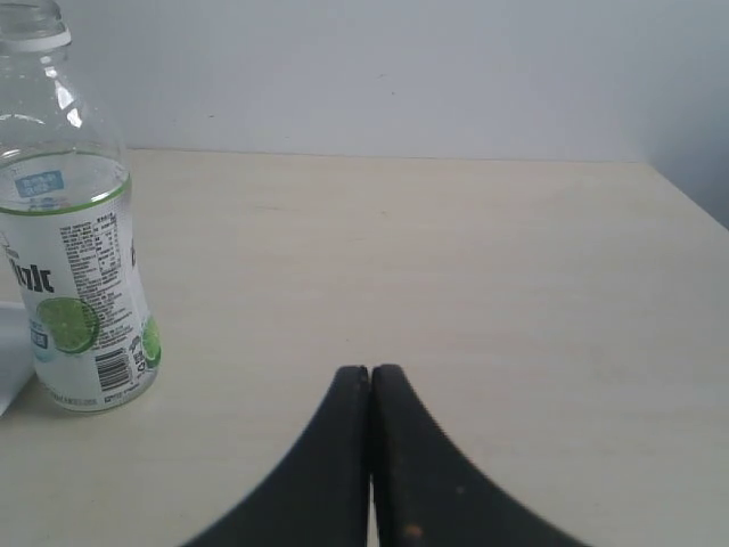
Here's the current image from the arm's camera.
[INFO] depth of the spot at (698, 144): 0.723 m
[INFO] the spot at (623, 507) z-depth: 0.295 m
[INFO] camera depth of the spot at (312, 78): 0.662 m
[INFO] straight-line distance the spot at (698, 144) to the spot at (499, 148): 0.254 m
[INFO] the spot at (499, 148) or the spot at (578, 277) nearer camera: the spot at (578, 277)
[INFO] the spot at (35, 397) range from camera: 0.349 m
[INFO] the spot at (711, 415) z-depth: 0.354 m
